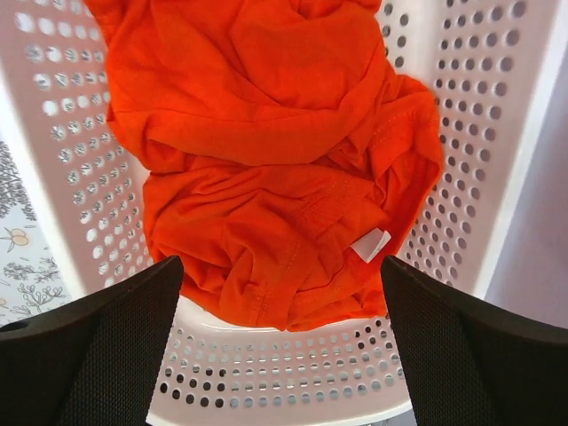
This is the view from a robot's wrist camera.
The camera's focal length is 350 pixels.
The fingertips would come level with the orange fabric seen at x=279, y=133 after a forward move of 0.080 m.
